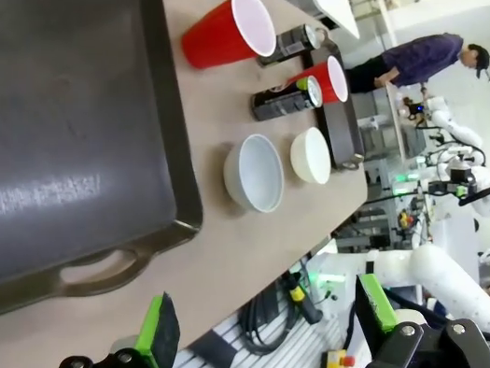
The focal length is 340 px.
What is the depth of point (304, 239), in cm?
65.6
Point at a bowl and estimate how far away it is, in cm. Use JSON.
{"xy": [253, 169], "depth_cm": 52.1}
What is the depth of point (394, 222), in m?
2.425
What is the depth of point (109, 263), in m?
0.298
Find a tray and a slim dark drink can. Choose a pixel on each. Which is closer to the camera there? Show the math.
Tray: pixel (75, 173), depth ≈ 28.8 cm
Slim dark drink can: pixel (302, 94), depth ≈ 51.5 cm
Comparison: 28.8 < 51.5
Answer: tray
